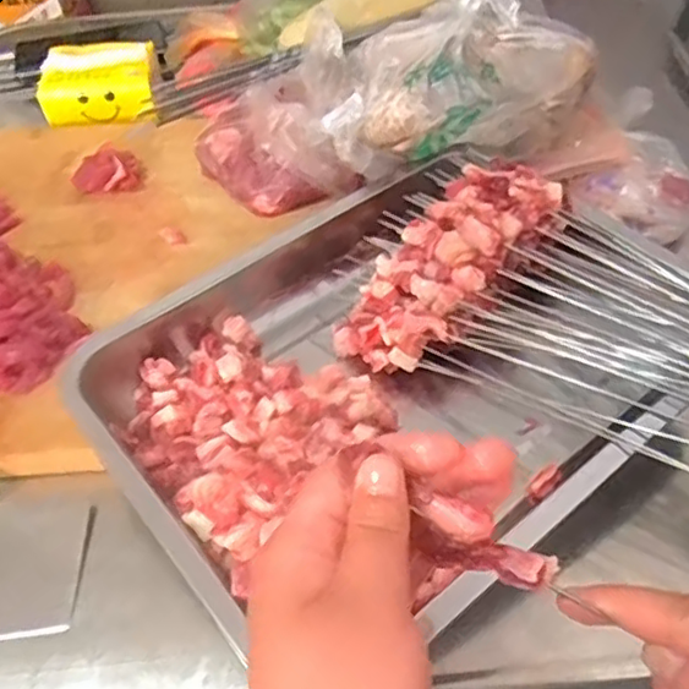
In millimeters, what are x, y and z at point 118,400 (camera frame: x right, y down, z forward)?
(-136, 34, 435)

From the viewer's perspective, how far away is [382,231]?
56.0cm

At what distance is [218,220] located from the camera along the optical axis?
21.83 inches

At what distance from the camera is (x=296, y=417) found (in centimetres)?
40.2

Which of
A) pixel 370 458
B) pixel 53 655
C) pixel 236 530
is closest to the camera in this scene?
pixel 370 458

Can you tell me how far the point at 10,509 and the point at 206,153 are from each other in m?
0.30

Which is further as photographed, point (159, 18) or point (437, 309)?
point (159, 18)

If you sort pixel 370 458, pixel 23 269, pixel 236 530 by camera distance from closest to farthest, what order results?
pixel 370 458, pixel 236 530, pixel 23 269

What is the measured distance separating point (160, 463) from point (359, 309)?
0.15 m

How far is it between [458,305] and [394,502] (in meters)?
0.23

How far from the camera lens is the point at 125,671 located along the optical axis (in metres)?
0.37

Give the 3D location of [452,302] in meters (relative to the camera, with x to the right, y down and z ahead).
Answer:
(0.065, -0.025, 0.432)

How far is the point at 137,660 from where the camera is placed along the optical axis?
1.225 feet

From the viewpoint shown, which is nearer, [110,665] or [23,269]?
[110,665]

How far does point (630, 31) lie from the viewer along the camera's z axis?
0.83m

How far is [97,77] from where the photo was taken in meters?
0.65

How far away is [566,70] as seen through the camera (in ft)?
1.71

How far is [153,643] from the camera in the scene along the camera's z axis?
37.8 centimetres

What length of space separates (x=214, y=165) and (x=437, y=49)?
0.633 ft

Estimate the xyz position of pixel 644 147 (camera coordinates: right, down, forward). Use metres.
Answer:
(0.239, -0.157, 0.573)

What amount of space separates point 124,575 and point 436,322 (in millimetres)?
231

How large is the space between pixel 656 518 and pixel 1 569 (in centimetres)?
41.1

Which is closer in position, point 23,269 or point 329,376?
point 329,376
